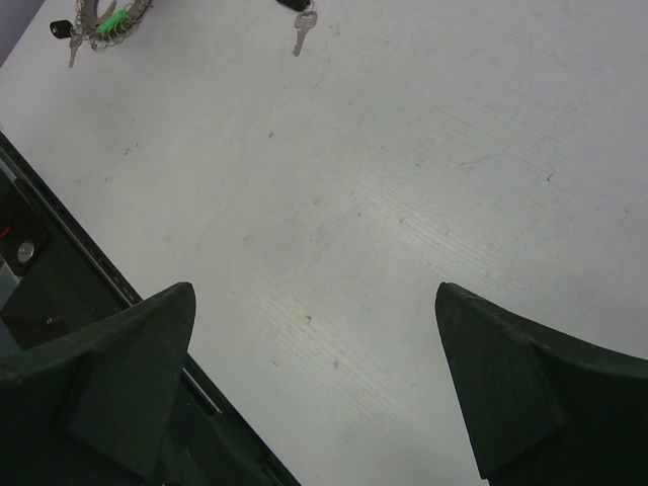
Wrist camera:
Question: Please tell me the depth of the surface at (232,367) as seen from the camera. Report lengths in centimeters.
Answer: 36.6cm

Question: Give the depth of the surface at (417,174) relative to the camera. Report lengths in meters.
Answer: 0.340m

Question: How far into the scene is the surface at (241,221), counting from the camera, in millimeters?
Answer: 397mm

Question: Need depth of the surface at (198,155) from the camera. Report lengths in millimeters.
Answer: 437mm

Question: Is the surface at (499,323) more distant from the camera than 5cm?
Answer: yes

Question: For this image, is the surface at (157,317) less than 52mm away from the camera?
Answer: no

